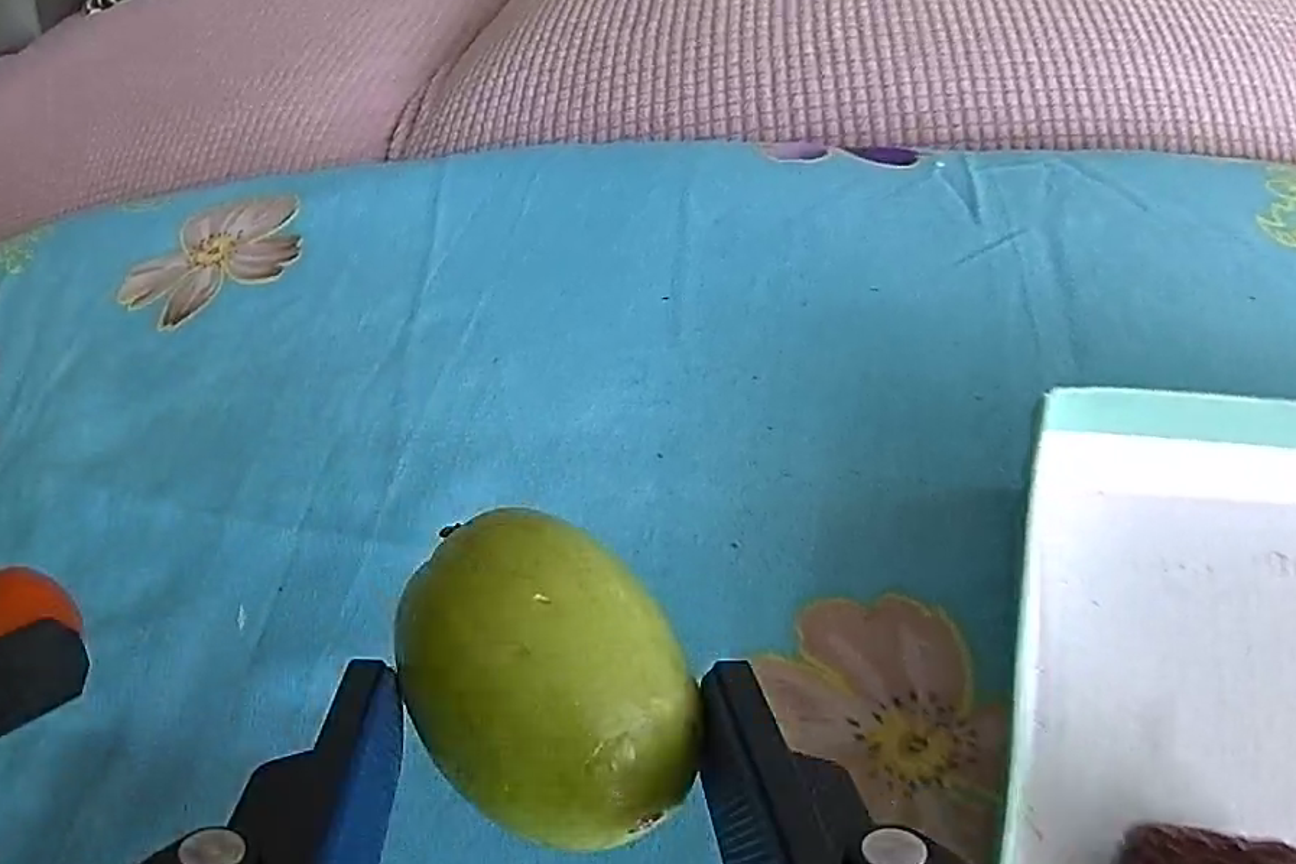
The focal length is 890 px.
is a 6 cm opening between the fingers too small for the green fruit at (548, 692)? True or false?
false
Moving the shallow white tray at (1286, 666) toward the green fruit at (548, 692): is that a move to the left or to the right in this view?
left
